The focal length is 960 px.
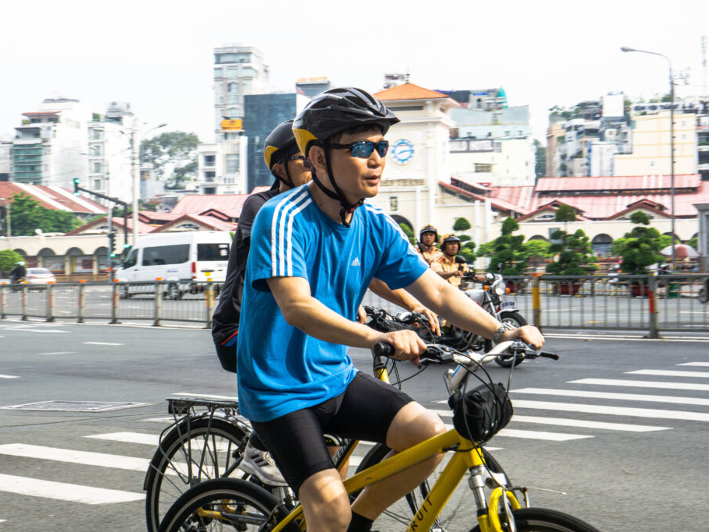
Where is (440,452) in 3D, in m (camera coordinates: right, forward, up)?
(0.25, 2.74, -0.54)

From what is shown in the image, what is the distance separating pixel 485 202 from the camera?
71729 millimetres

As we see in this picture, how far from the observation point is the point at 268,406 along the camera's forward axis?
9.33 feet

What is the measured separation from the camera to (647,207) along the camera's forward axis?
66.0 meters

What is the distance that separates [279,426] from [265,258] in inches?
20.1

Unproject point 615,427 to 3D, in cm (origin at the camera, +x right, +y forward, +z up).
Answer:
(208, 765, -129)

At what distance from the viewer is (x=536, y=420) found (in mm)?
8055

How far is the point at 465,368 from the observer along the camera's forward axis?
261cm

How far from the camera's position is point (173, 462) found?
3.75 metres

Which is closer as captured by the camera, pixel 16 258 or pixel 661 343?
pixel 661 343

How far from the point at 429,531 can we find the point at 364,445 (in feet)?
7.52

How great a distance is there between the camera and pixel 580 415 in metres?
8.29

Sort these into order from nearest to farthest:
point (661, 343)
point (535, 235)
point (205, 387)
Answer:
point (205, 387) → point (661, 343) → point (535, 235)

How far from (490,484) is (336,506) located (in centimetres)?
49

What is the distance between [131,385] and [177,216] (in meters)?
63.8

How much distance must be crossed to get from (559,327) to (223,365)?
13.7m

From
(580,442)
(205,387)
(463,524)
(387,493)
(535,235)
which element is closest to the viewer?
(387,493)

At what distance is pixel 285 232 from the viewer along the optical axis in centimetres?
275

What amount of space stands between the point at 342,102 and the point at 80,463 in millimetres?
4419

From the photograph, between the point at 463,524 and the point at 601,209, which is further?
the point at 601,209

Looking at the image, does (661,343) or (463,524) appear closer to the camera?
(463,524)

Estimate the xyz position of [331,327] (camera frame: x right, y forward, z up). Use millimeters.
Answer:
(-66, 2695, -173)

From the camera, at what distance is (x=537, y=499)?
5.23m
